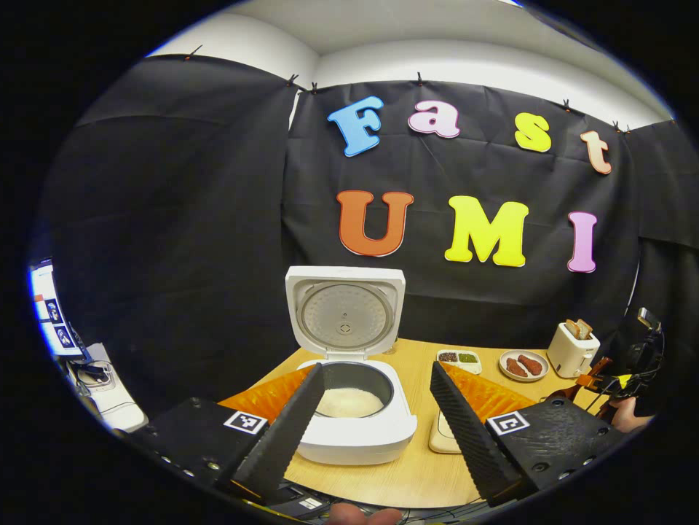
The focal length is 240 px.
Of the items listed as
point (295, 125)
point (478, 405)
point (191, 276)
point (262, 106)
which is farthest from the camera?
point (295, 125)

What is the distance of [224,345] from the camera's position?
2.471ft

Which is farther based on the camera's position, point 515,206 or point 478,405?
point 515,206

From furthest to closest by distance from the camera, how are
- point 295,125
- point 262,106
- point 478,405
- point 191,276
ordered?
point 295,125
point 262,106
point 191,276
point 478,405

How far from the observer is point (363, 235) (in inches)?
35.66

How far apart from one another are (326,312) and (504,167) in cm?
85.2

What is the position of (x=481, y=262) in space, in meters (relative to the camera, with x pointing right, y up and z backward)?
(0.485, 0.003, -0.758)

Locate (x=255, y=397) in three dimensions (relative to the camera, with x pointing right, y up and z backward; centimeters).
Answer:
(-5.1, -7.6, -9.3)

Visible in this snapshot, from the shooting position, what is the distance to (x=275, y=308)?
96.8cm

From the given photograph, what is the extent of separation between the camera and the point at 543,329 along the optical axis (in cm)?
67.4

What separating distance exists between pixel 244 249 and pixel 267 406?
0.84 meters

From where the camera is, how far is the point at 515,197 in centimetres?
68.0

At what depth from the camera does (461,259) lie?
30.93 inches

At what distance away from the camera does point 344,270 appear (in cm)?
42.2

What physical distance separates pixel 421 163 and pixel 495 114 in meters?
0.45

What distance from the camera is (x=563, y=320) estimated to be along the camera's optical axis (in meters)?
0.63

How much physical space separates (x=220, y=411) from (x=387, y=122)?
1077mm

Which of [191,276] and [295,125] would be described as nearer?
[191,276]

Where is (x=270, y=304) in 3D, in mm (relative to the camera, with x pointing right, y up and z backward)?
(-343, -199, -943)

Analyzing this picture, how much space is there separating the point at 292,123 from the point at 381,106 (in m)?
0.44

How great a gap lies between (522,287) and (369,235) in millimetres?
652

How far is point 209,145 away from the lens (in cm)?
61.6

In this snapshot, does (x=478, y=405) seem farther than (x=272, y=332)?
No
